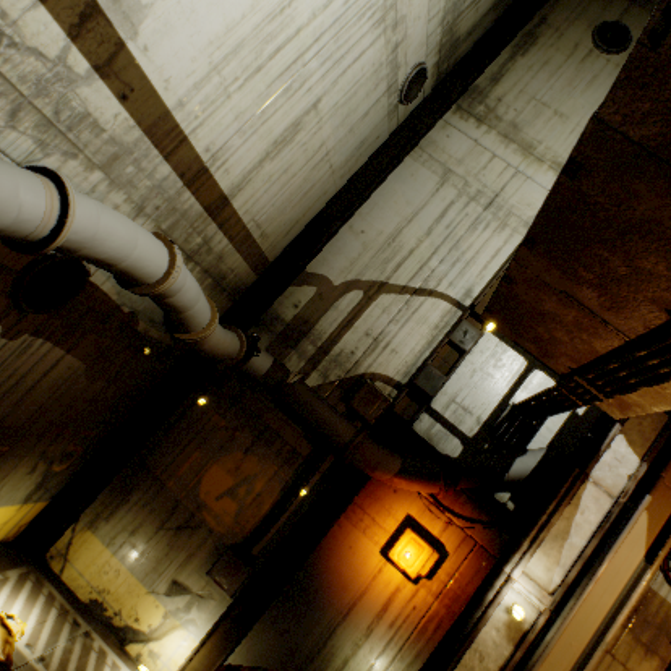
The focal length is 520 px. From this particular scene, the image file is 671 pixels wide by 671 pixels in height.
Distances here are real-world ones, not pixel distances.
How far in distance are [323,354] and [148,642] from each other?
535cm

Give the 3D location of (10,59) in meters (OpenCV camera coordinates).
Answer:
(-2.44, -2.10, 4.09)

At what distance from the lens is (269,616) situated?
8.65m

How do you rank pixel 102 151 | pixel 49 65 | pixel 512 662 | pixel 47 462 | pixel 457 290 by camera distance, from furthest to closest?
pixel 457 290 > pixel 47 462 > pixel 512 662 > pixel 102 151 > pixel 49 65

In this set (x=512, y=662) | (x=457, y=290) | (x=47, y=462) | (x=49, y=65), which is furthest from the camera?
(x=457, y=290)

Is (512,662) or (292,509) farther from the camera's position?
(292,509)

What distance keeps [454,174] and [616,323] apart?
22.1ft

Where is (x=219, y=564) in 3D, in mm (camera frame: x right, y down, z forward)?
(-1820, 3663, 8735)

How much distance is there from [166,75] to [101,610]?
27.0ft

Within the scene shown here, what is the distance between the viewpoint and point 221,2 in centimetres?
512

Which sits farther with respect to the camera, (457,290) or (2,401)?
(457,290)

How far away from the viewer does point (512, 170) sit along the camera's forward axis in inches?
390

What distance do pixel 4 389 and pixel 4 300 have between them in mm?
1446

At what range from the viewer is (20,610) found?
7.99 m

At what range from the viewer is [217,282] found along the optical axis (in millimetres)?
8780

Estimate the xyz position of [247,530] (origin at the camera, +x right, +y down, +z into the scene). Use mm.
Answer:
(-1434, 3237, 8999)

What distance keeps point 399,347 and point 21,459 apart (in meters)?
5.95

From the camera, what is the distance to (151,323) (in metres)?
8.05

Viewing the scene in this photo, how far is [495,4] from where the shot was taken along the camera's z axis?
9919 millimetres

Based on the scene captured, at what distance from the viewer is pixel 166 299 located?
5.66 m

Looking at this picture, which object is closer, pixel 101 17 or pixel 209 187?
pixel 101 17

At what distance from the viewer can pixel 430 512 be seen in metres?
8.68

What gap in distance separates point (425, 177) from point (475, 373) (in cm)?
402
